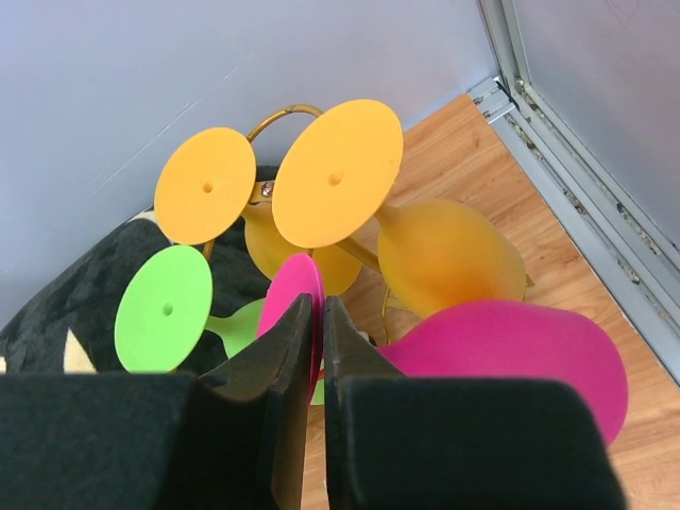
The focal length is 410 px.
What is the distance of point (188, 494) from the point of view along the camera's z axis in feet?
0.122

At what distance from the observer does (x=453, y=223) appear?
0.238m

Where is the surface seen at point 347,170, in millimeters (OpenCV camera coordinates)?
(5, -37, 186)

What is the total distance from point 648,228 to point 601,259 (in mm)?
63

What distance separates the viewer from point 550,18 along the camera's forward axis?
1.331 ft

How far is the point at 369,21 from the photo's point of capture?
47.8cm

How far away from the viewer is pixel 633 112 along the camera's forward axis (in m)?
0.357

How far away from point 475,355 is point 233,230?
0.387 metres

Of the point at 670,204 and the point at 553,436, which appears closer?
the point at 553,436

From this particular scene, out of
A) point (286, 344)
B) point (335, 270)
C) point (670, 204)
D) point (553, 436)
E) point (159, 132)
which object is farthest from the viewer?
point (159, 132)

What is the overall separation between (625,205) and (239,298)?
0.440 metres

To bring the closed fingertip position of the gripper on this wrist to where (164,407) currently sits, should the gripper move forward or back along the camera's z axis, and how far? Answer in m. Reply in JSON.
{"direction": "back", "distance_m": 0.117}

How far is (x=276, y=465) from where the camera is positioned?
65 millimetres

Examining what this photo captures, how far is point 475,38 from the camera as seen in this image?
534 mm

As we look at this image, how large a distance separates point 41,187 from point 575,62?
2.099 feet

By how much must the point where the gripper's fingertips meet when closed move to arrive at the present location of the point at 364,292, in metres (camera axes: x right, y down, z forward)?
(0.044, 0.035, 0.409)

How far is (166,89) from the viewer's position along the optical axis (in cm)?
47.3

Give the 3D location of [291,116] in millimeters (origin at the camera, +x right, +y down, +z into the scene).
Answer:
(-61, -182, 554)

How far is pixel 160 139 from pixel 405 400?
1.844 ft

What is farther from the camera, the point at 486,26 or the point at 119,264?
the point at 486,26

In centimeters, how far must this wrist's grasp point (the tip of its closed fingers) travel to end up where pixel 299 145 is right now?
9.7

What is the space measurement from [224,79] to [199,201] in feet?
0.969

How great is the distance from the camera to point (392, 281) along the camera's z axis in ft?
0.836

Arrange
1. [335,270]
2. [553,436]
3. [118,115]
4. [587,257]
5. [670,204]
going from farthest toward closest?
[118,115] > [587,257] > [670,204] > [335,270] > [553,436]

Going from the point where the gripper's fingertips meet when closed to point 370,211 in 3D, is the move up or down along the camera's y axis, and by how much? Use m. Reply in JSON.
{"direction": "up", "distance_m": 0.036}

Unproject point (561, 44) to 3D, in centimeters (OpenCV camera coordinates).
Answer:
(22.8, -21.1, 41.5)

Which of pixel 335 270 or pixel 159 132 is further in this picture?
pixel 159 132
